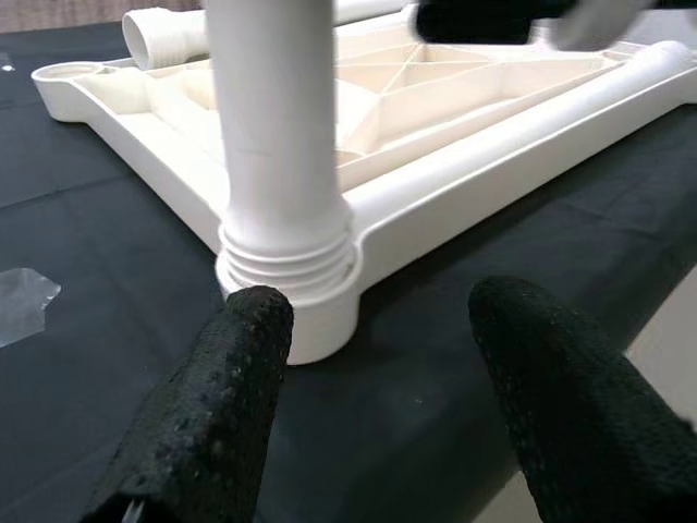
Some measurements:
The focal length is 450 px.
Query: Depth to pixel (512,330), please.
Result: 0.08 m
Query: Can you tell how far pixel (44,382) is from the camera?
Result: 0.16 m
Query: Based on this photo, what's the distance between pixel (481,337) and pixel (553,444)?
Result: 0.03 m
